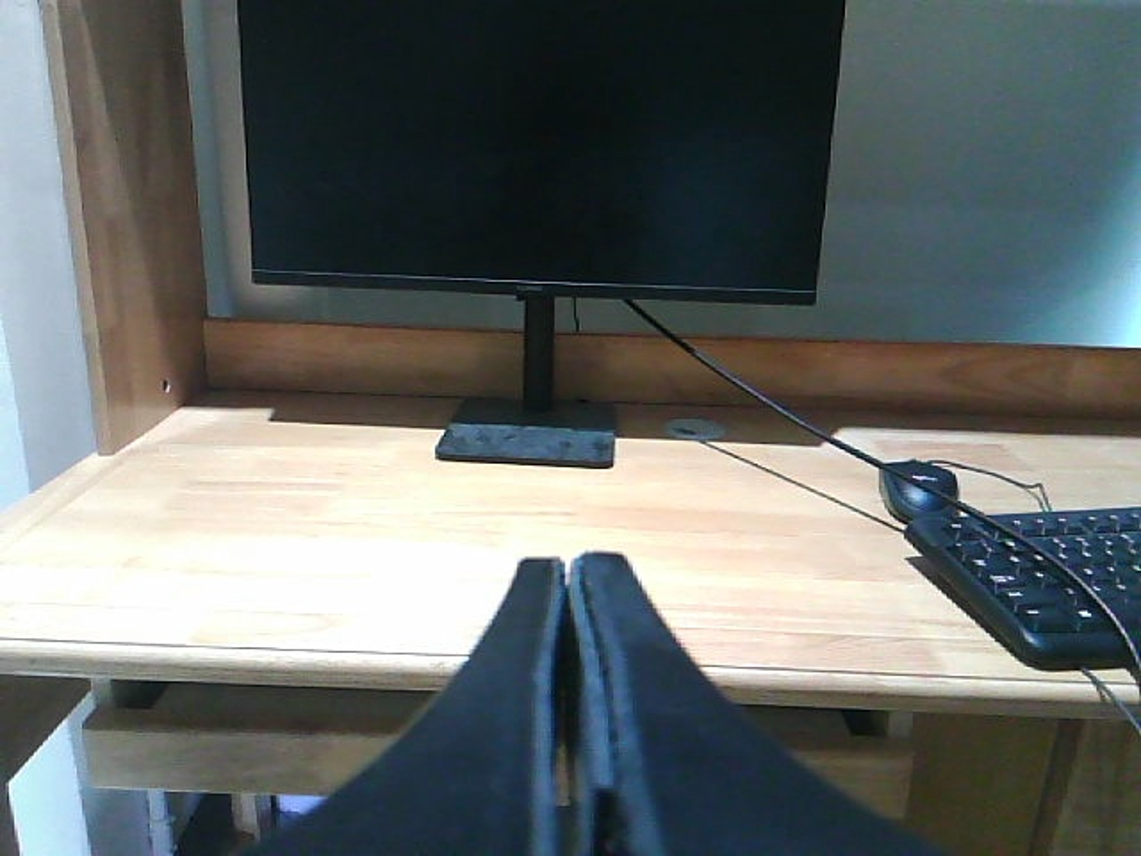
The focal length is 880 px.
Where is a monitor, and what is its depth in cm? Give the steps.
Pixel: (535, 154)
Edge pixels: (250, 233), (820, 233)
Apparent span = 820 − 250 = 570 px
Physical span ≈ 53.9 cm
Depth = focal length × physical span / apparent span = 880 × 53.9 / 570 = 83.2 cm
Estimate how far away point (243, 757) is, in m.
0.575
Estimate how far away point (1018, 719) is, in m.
0.559
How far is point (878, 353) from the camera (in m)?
1.032
